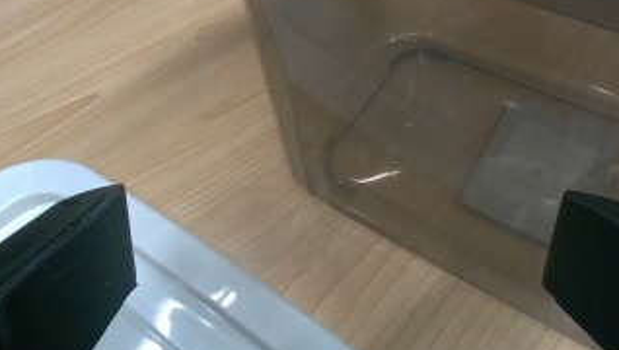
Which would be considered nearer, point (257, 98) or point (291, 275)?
point (291, 275)

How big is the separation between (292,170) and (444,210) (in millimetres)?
67

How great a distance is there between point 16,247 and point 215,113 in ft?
0.513

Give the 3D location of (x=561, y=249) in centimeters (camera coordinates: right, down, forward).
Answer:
(5.0, 1.5, 8.4)

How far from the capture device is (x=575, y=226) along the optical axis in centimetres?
8.1

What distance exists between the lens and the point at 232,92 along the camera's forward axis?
222mm

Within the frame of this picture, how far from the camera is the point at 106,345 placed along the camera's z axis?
150 millimetres

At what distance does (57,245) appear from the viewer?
6.5cm

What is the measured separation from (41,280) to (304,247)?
0.118 m

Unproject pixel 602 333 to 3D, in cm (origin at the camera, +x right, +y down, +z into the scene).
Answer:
(5.3, 2.9, 7.6)

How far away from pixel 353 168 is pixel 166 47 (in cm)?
13.8

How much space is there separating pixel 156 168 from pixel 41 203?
5.0 cm

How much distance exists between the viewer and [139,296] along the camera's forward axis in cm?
15.9

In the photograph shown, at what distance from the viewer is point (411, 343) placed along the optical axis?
14.9 centimetres

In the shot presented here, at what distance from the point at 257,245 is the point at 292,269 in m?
0.018

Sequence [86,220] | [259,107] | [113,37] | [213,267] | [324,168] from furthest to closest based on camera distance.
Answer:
[113,37]
[259,107]
[324,168]
[213,267]
[86,220]

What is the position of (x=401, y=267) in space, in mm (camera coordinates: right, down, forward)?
(36, 36, 166)

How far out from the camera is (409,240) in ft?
0.564

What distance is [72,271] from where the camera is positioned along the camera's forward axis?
0.223 ft

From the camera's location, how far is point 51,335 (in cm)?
6.2

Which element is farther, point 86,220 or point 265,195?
point 265,195

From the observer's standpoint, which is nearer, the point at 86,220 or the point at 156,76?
the point at 86,220

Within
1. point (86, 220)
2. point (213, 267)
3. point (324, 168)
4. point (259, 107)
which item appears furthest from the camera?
point (259, 107)
